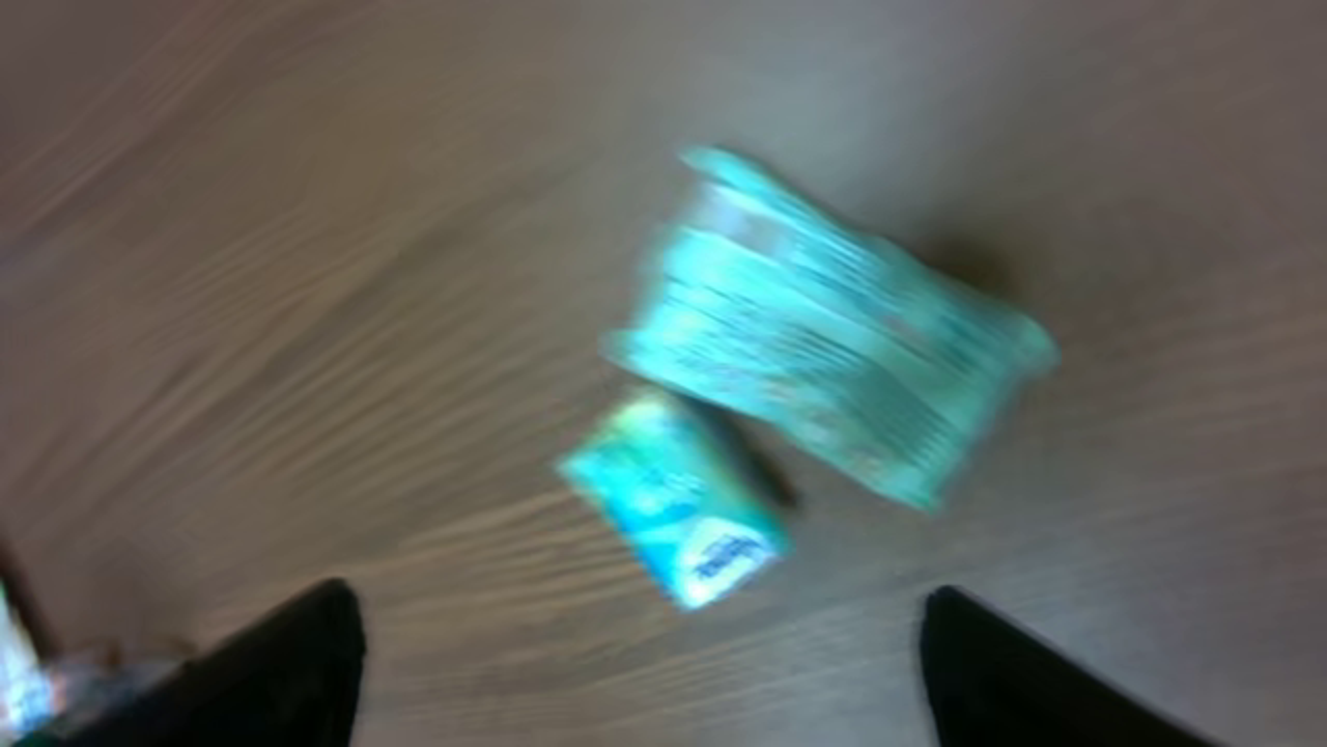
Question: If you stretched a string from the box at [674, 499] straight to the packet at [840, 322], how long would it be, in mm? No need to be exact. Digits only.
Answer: 82

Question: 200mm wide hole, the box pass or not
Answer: yep

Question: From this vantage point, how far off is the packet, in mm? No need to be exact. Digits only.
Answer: 206

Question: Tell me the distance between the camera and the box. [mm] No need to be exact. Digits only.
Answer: 232

